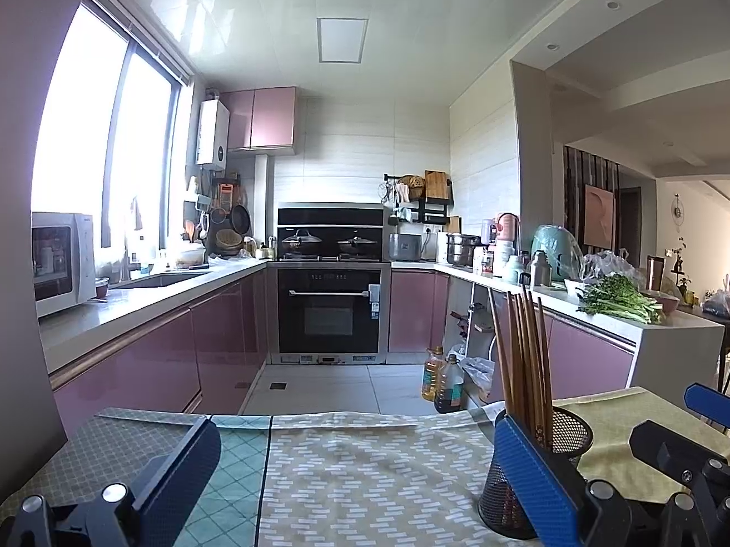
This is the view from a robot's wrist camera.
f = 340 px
black built-in oven pixel: 330,312
